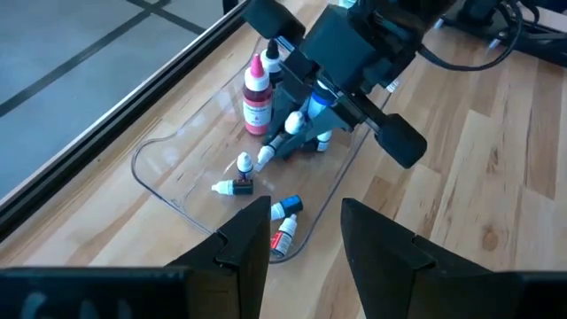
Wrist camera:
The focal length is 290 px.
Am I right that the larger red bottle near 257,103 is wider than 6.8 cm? no
